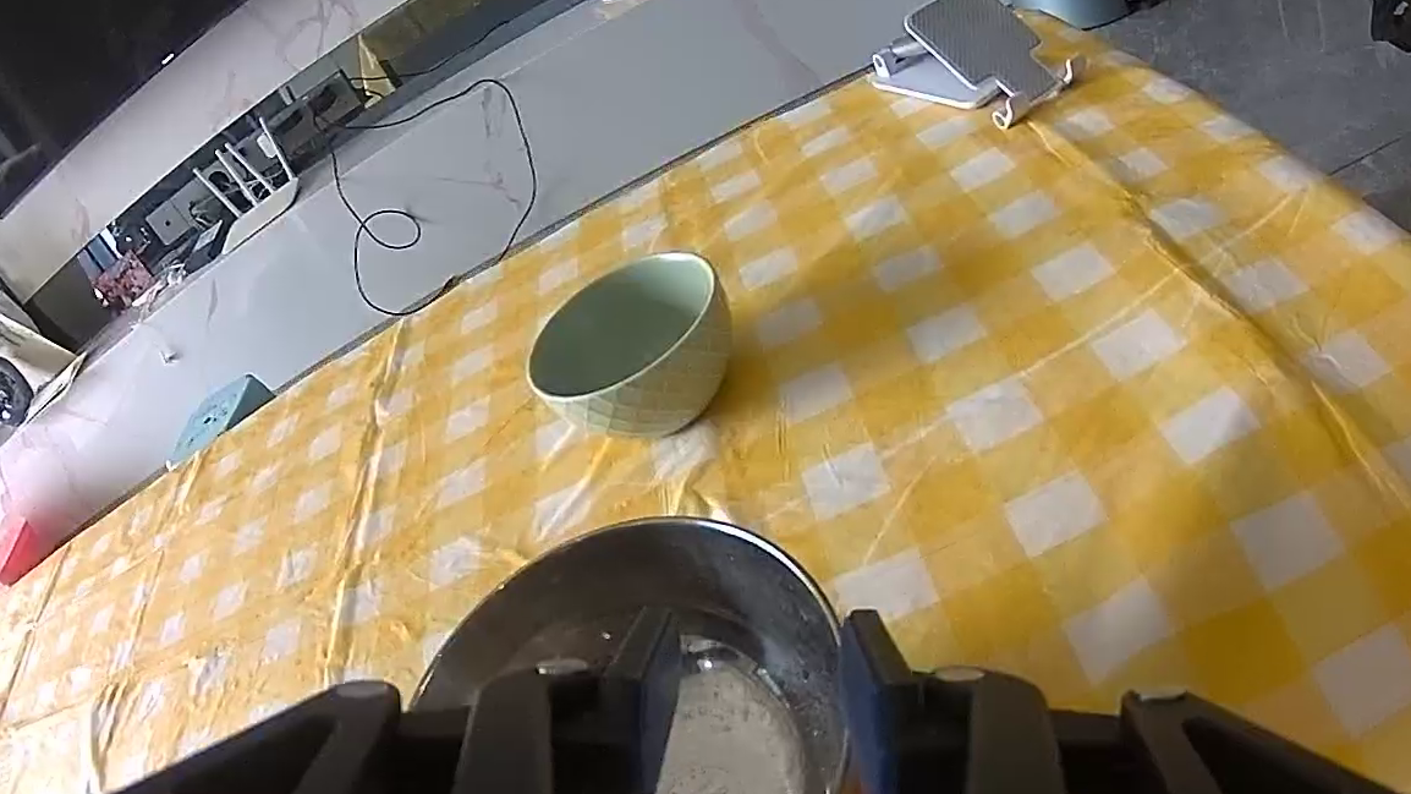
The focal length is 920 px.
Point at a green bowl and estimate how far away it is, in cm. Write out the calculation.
Pixel: (588, 352)
Opposite edges: (545, 401), (728, 309)
Apparent span = √((728 − 545)² + (401 − 309)²) = 205 px
Real span ≈ 9.1 cm
Distance = focal length × real span / apparent span = 920 × 9.1 / 205 = 40.8 cm
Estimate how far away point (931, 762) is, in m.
0.091
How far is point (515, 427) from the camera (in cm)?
46.8
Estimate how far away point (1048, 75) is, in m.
0.479
